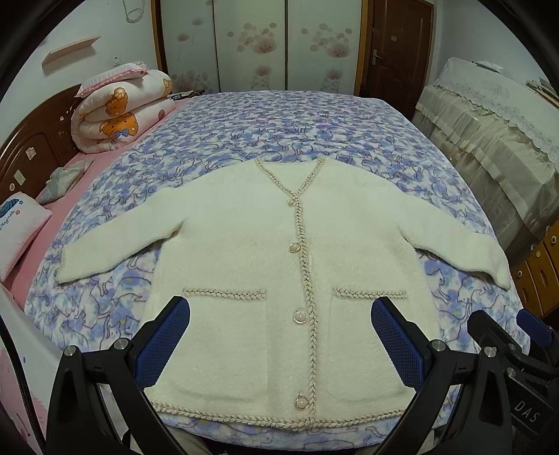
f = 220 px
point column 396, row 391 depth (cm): 23.0
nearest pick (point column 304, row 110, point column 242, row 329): point column 242, row 329
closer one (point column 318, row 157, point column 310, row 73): point column 318, row 157
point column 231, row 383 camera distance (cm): 25.5
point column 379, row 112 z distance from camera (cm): 99.6
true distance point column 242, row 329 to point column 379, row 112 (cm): 128.0
